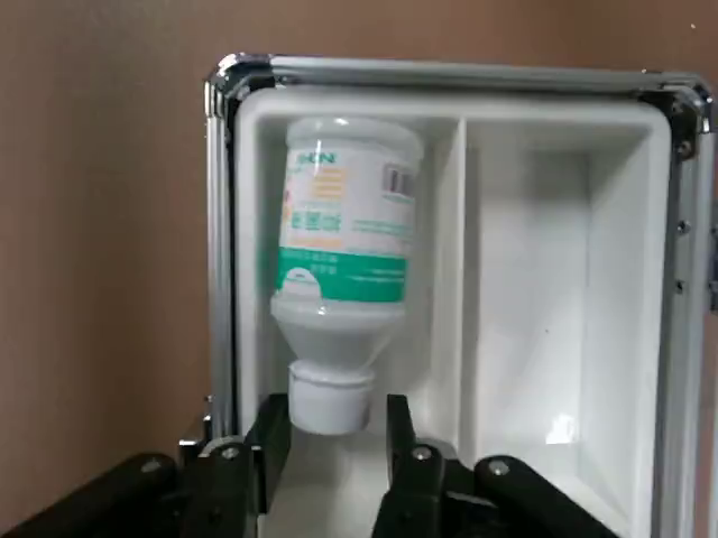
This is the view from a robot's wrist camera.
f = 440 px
- delta depth the spot at 285,374 vs the peroxide located at 344,246?
- 2.7 centimetres
- I need to know: is the spot at 469,187 nearer the camera than the spot at 696,201 is? (Y/N)
- N
- What is the direct line distance between the peroxide located at 344,246 and the spot at 469,187?
- 7.0 centimetres
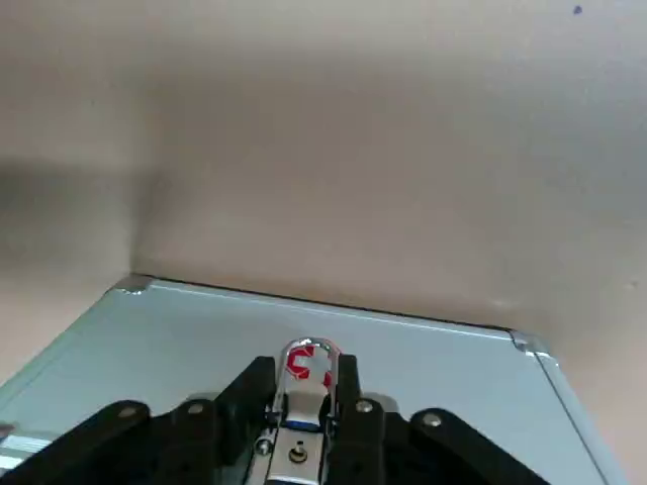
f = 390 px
- delta depth the kit located at 436,354 vs the small white round badge located at 305,362?
- 2.6 centimetres
- I need to know: is the spot at 65,90 nearer the camera than the spot at 285,435 is? (Y/N)
- N
- What is the direct line distance between the small white round badge located at 305,362 and the spot at 285,435?
- 4.2 centimetres
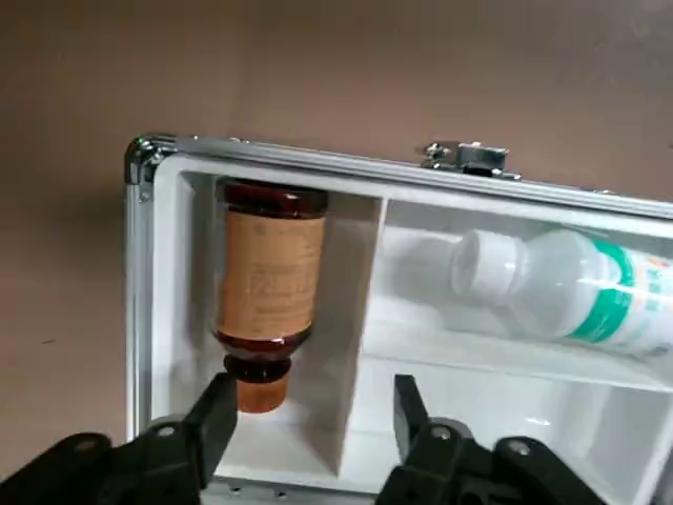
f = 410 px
- I need to know: is the spot at 207,68 nearer the camera than the hydrogen peroxide located at 574,293 is? (Y/N)
- N
- What is the direct line distance between the spot at 272,113 and the iodophor located at 269,277?
- 14.0 centimetres
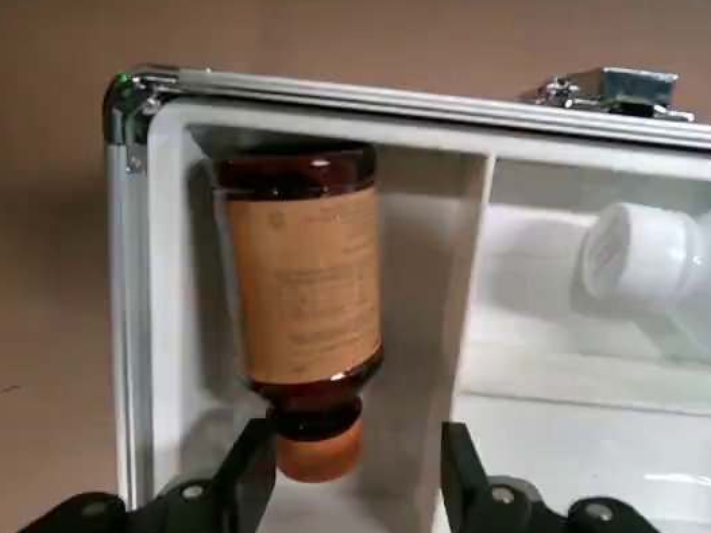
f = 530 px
- I need to know: is the spot at 704,2 nearer the camera than the hydrogen peroxide located at 708,282 is? (Y/N)
- N
- What is the direct line distance between the open medical kit located at 142,282 and the hydrogen peroxide located at 708,282?
- 15.0 centimetres
